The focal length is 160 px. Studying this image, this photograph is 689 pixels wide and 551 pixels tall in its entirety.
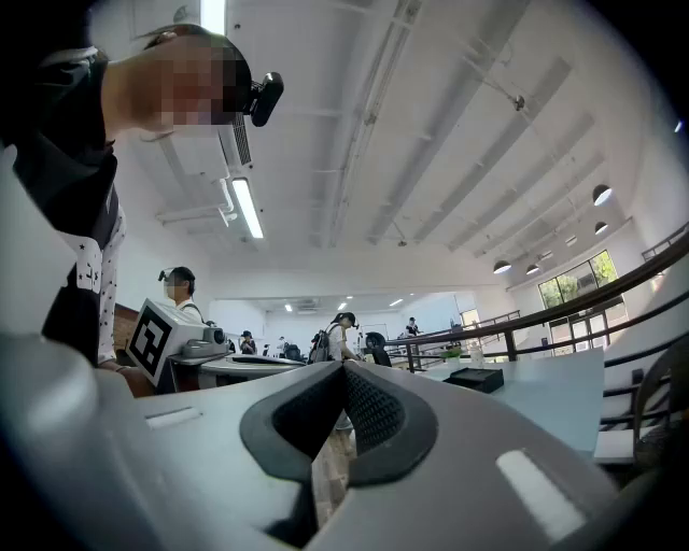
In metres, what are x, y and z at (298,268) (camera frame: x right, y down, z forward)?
(-1.067, -0.236, 3.682)

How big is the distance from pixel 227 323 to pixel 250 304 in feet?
4.039

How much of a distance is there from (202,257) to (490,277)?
8.702 metres

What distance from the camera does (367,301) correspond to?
16.808 ft

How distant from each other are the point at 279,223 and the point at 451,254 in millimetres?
5191

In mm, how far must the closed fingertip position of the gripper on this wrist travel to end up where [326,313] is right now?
5321

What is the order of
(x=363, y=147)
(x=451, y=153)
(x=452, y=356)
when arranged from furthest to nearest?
1. (x=451, y=153)
2. (x=363, y=147)
3. (x=452, y=356)

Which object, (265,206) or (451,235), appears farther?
(451,235)

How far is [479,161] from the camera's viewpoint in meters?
2.252

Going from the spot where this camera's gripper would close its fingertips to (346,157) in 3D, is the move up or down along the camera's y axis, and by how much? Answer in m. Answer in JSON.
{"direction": "up", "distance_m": 1.763}

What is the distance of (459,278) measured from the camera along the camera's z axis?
180.95 inches

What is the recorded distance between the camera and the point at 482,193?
2.882 m

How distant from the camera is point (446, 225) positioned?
399.0cm

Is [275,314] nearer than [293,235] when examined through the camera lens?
No

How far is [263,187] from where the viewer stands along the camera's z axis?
228.5 centimetres

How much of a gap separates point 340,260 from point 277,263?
151.4 cm

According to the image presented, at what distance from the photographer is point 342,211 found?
291.4 cm

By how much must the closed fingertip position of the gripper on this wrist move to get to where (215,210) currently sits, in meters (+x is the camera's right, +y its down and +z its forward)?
(-1.747, -0.985, 1.672)

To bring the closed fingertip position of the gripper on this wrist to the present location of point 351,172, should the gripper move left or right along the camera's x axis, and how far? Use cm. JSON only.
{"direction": "right", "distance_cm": 10.7}

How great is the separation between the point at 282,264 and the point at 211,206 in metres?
2.060

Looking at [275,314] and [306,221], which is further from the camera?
[275,314]

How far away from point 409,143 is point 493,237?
13.560ft

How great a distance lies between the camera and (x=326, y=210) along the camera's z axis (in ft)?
9.481

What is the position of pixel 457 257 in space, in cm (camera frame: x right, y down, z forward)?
(376.8, -70.6, 481.9)

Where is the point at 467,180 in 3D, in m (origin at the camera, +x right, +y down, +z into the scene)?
(2.652, -2.128, 2.698)

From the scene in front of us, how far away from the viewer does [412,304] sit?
18.445 ft

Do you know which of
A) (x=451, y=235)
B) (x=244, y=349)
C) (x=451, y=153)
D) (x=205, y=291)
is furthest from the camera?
(x=451, y=235)
